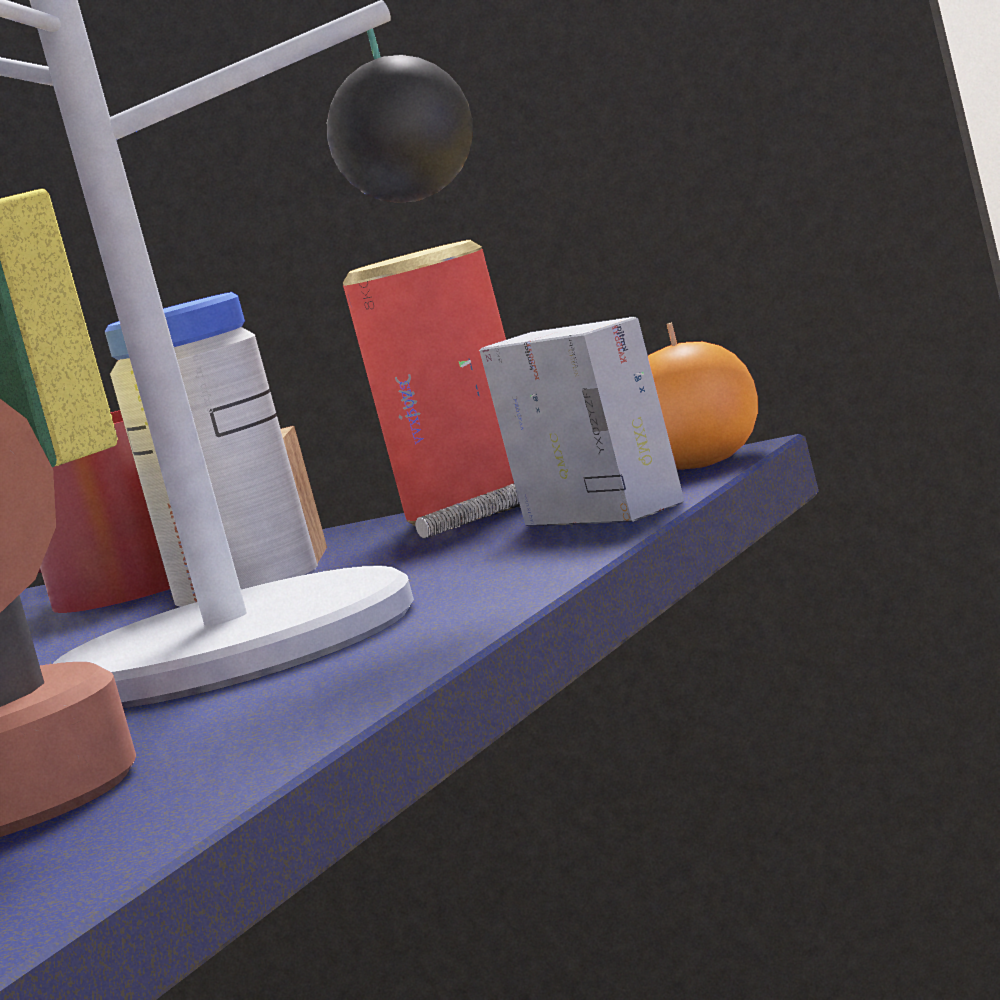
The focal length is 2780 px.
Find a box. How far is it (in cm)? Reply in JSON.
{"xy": [582, 424], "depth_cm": 114.5}
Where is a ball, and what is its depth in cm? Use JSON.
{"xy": [399, 129], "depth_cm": 105.4}
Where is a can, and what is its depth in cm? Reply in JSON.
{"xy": [432, 372], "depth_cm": 125.3}
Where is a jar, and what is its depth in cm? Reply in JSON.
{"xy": [227, 446], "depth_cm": 117.0}
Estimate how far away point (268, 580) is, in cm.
117.8
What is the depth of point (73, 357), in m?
1.127
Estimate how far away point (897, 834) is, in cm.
167.6
